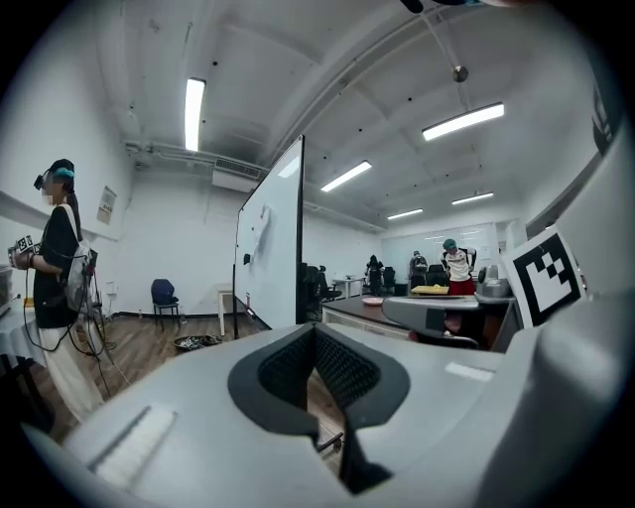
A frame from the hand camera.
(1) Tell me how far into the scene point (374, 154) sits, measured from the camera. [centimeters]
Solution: about 287.2 cm
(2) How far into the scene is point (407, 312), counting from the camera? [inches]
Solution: about 4.1 in
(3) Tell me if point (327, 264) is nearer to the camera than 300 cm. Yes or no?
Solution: no
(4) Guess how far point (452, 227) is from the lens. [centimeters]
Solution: about 406.0 cm
